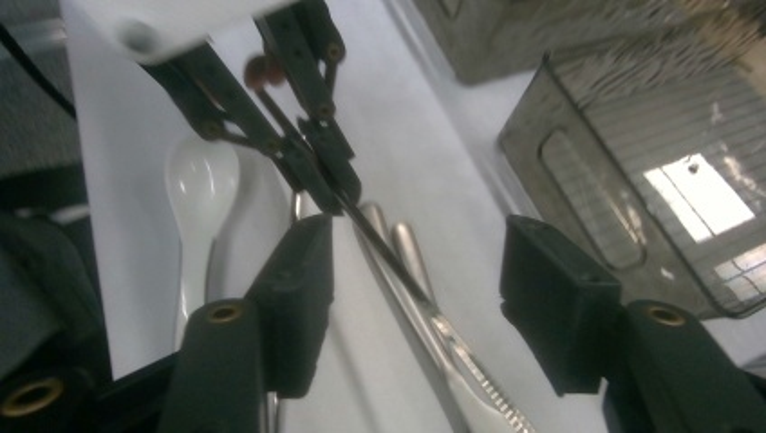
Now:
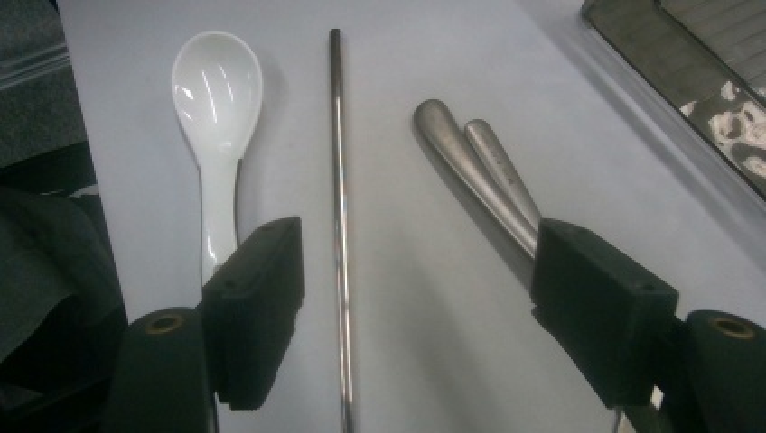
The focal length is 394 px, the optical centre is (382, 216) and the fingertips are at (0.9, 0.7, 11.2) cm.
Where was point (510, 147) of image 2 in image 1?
[424, 246]
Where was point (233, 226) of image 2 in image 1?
[204, 290]
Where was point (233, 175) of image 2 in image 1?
[208, 250]
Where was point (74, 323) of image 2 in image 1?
[55, 346]
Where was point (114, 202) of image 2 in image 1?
[107, 258]
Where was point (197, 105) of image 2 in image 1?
[185, 191]
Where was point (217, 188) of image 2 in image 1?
[194, 259]
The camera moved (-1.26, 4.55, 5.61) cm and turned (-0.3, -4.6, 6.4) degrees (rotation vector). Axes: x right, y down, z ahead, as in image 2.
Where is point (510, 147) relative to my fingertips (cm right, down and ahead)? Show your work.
Match in image 1: (424, 246)
Lens distortion: small
Without the rotation = (424, 246) rotated by (0.3, 4.6, -6.4) degrees = (459, 238)
Parallax in y = 238 - 147 = 91 px
Pixels from centre = 238 - 216 = 22 px
Depth = (focal length * move down - pixels from centre * move ahead) / parallax = (394 * 4.55 - 22 * 5.61) / 91 = (1792.7 - 123.42) / 91 = 1669.28 / 91 = 18.3 cm
Right of the camera = (x - centre x) * depth / focal length = (510 - 382) * 18.3 / 394 = 5.9 cm
Down from the camera = (y - centre y) * depth / focal length = (147 - 216) * 18.3 / 394 = -3.2 cm
Offset = (right, down, depth) - fingertips = (5.9, -3.2, 18.3) - (0.9, 0.7, 11.2) = (5.0, -3.9, 7.1) cm
Between the fingers? no
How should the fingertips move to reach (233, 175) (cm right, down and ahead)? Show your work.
Match in image 1: (208, 250)
Lens distortion: small
Without the rotation = (208, 250) rotated by (0.3, 4.6, -6.4) degrees = (249, 264)
Parallax in y = 264 - 175 = 89 px
Pixels from centre = 264 - 216 = 48 px
Depth = (focal length * move down - pixels from centre * move ahead) / parallax = (394 * 4.55 - 48 * 5.61) / 89 = (1792.7 - 269.28) / 89 = 1523.42 / 89 = 17.1 cm
Right of the camera = (x - centre x) * depth / focal length = (233 - 382) * 17.1 / 394 = -6.5 cm
Down from the camera = (y - centre y) * depth / focal length = (175 - 216) * 17.1 / 394 = -1.8 cm
Offset = (right, down, depth) - fingertips = (-6.5, -1.8, 17.1) - (0.9, 0.7, 11.2) = (-7.4, -2.5, 5.9) cm
Between the fingers? no
